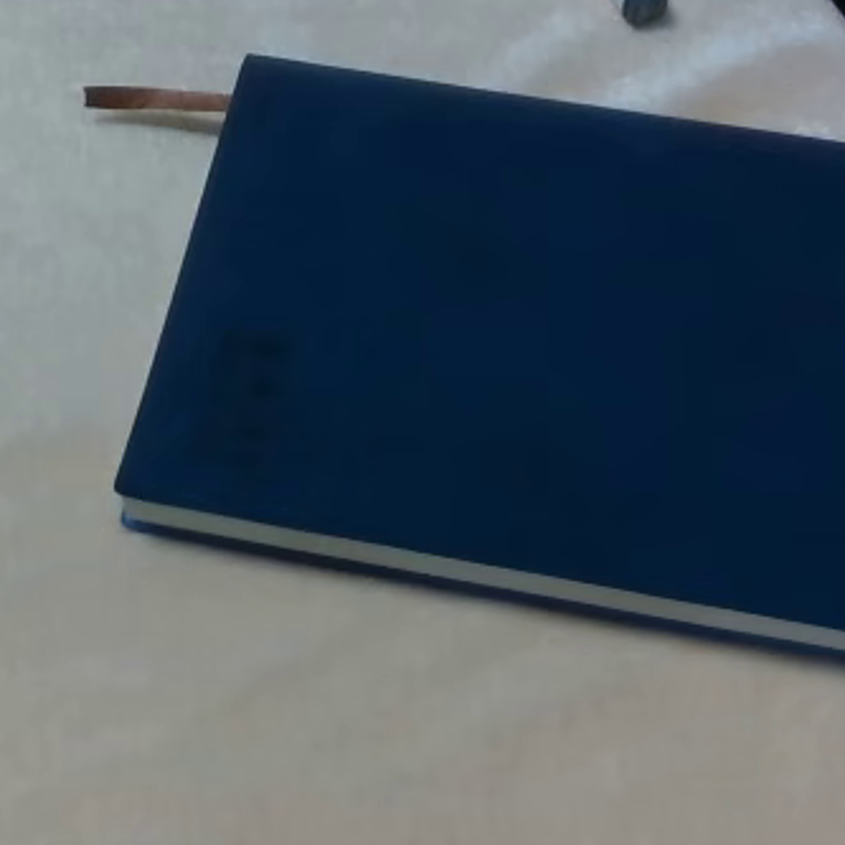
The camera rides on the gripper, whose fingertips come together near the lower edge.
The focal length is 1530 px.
The lateral move that lines the hand up with the blue notebook cover at (661, 369) is 10.4 centimeters right.
The forward offset of the blue notebook cover at (661, 369) from the gripper's fingertips along the approach axis is 26.0 centimeters.
